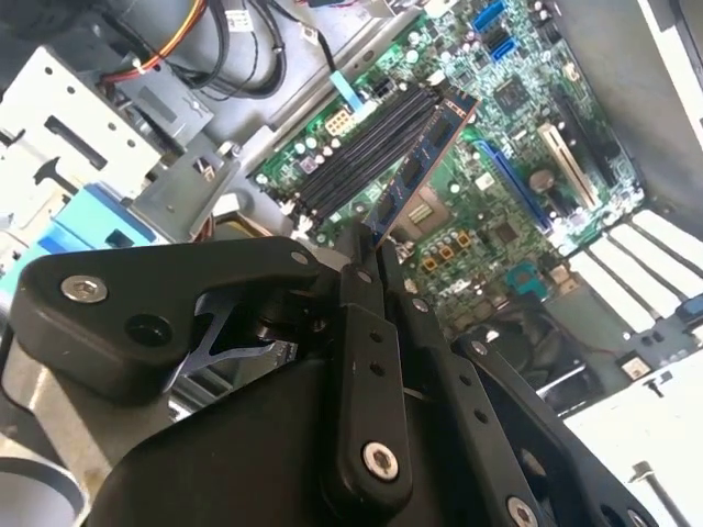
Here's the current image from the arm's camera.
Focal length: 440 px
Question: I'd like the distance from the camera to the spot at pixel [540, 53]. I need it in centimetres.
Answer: 31.5 centimetres

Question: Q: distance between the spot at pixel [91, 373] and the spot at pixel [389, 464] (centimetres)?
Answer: 4.6 centimetres

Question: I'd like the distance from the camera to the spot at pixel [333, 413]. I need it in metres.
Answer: 0.070 metres

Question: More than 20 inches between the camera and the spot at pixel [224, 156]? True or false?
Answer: false

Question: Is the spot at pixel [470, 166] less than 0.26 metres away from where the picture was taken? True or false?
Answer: false

